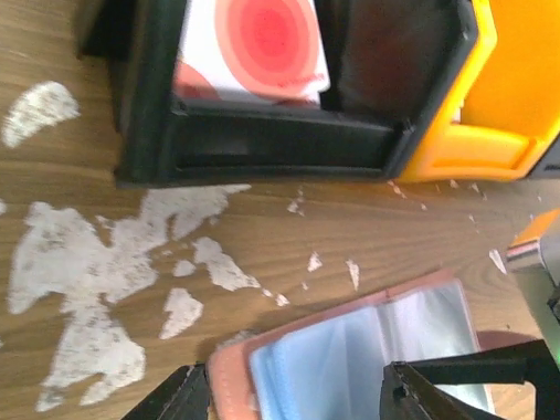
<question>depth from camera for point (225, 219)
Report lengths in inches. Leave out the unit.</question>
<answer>6.8</answer>
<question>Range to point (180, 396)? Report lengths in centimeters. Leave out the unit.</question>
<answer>7.8</answer>
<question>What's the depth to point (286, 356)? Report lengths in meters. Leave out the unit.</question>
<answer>0.159</answer>
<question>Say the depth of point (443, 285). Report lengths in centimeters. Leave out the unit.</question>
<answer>24.3</answer>
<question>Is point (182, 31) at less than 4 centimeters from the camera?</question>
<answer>nope</answer>
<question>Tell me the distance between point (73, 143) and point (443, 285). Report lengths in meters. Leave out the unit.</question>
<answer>0.200</answer>
